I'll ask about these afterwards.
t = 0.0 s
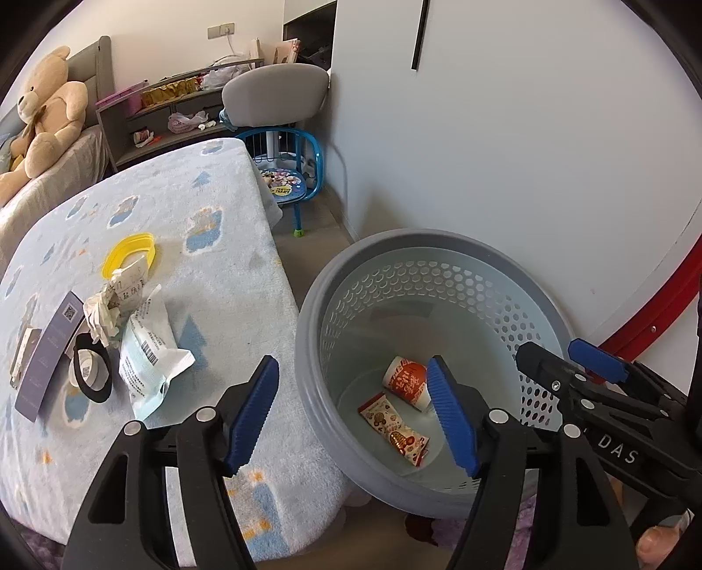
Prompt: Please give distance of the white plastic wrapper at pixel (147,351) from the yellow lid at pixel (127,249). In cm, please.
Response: 19.0 centimetres.

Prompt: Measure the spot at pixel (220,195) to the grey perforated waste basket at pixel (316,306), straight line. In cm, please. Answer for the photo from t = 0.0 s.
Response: 25.5 centimetres.

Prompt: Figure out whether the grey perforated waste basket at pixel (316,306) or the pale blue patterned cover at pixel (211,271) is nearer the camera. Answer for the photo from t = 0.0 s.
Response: The grey perforated waste basket.

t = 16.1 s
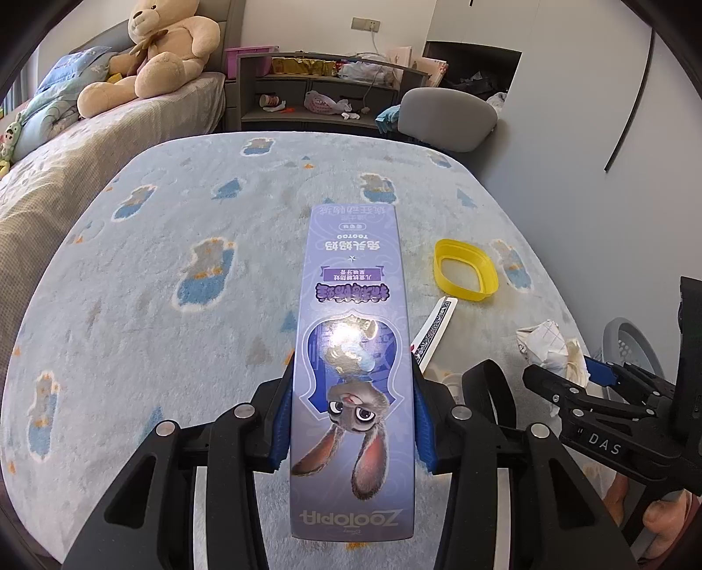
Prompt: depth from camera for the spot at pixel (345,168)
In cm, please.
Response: 37.3 centimetres.

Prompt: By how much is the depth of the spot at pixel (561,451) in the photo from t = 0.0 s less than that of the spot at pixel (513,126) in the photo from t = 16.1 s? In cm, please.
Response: 59.2 centimetres.

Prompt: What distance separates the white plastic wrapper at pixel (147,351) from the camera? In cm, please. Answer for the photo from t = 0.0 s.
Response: 14.8 centimetres.

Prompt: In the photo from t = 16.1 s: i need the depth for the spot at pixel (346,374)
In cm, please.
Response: 9.3 centimetres.

